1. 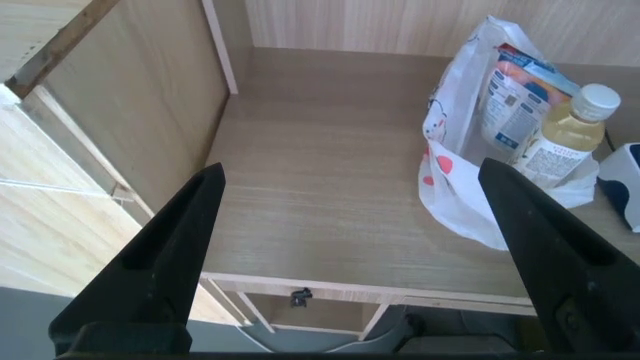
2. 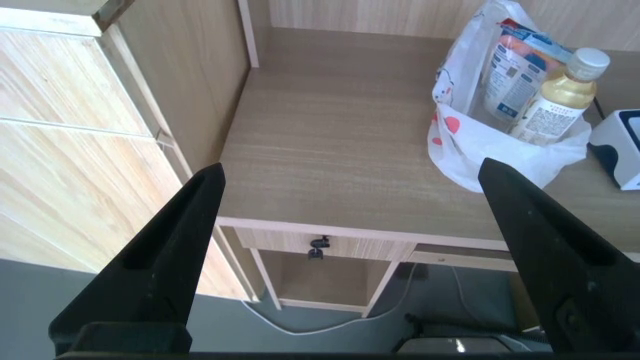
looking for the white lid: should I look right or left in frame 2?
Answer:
right
